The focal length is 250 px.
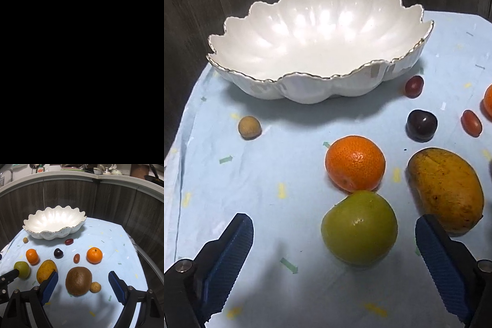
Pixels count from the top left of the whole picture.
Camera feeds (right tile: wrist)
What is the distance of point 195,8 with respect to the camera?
1.189 feet

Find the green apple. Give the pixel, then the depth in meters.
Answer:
(358, 227), 0.134 meters

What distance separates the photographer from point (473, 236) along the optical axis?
0.157m

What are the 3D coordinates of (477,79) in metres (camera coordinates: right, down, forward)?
(0.196, -0.109, 0.264)

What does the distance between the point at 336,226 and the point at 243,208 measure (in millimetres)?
94

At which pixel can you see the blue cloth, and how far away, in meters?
(297, 319), 0.140 meters

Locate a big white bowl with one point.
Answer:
(320,47)

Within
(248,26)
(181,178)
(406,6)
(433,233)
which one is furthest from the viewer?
(406,6)

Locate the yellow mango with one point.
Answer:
(446,189)

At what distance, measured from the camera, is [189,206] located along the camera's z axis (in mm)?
199

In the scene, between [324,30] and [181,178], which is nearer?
[181,178]

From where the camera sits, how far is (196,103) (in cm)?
28.0

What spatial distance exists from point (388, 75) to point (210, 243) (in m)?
0.212

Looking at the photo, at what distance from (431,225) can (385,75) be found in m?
0.167

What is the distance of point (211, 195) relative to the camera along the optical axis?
0.205 m

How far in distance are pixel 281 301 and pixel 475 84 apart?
1.030 feet

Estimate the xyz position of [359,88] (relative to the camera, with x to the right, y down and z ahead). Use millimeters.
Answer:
(28, -68, 213)

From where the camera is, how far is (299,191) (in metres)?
0.201

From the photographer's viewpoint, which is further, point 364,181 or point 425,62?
point 425,62

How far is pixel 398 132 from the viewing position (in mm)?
228

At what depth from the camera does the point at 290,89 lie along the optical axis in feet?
0.653
